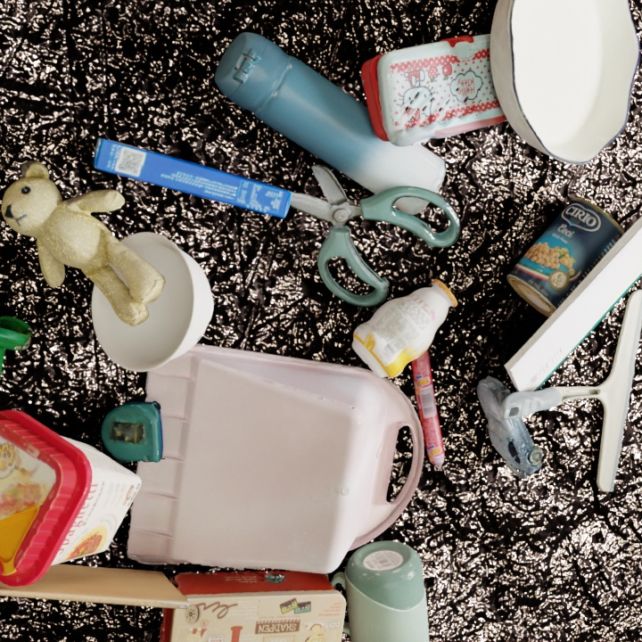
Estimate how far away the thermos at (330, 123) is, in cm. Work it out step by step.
Edges: (226, 49), (436, 192)
Real span parallel to the image plane ~ 23.0 cm
Apparent span = sqrt((436 - 226)**2 + (192 - 49)**2) = 254 px
Focal length ~ 820 px
Distance = focal length * real span / apparent span = 820 * 23.0 / 254 = 74.3 cm
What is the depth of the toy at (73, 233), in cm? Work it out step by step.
Edges: (1, 200), (164, 281)
Real span parallel to the image plane ~ 14.9 cm
Apparent span = sqrt((164 - 1)**2 + (281 - 200)**2) = 182 px
Distance = focal length * real span / apparent span = 820 * 14.9 / 182 = 67.1 cm
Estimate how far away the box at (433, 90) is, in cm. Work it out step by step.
Edges: (367, 106), (492, 79)
Real span parallel to the image plane ~ 11.8 cm
Apparent span = sqrt((492 - 367)**2 + (106 - 79)**2) = 128 px
Distance = focal length * real span / apparent span = 820 * 11.8 / 128 = 75.6 cm
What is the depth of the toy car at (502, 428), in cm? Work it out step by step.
Edges: (480, 380), (530, 473)
Real span parallel to the image plane ~ 11.5 cm
Apparent span = sqrt((530 - 480)**2 + (473 - 380)**2) = 106 px
Distance = focal length * real span / apparent span = 820 * 11.5 / 106 = 89.0 cm
